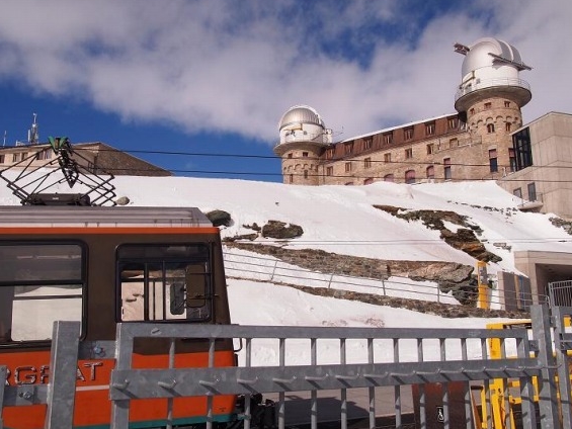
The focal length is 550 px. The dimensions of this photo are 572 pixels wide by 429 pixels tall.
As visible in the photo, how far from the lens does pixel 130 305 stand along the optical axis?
6.90 metres

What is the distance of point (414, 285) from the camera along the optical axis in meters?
27.1

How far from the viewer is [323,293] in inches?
938

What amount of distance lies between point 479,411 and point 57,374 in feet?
20.6

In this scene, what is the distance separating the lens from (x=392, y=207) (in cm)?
4035

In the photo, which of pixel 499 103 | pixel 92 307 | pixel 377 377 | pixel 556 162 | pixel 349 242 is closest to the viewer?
pixel 377 377

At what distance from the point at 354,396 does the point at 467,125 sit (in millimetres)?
65151

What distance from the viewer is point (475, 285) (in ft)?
92.0

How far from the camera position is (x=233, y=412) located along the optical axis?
6523 millimetres

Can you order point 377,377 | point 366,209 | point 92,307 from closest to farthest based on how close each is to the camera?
1. point 377,377
2. point 92,307
3. point 366,209

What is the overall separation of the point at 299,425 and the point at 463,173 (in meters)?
64.5

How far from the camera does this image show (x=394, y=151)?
258ft

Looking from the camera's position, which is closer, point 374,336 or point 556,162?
point 374,336

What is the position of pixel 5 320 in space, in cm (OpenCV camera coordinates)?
(-331, 125, 649)

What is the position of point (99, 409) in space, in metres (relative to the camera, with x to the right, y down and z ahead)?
(-2.18, 2.28, 6.43)

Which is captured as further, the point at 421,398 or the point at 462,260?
the point at 462,260

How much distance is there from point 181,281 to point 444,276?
23.2 metres

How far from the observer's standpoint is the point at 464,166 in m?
68.8

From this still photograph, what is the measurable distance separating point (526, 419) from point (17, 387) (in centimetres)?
332

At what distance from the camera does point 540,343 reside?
4.04 m

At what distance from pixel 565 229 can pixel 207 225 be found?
45.3m

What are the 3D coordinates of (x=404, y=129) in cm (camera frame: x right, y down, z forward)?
(1729, -1248, 7968)

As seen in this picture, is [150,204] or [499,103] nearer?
[150,204]
